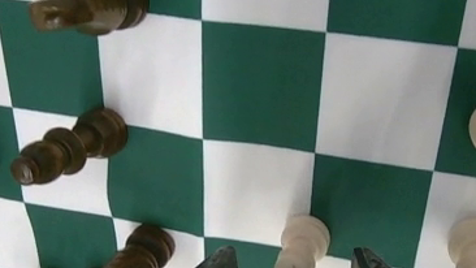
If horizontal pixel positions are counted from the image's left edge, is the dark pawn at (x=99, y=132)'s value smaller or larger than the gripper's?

smaller

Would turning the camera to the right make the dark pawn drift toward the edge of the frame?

yes

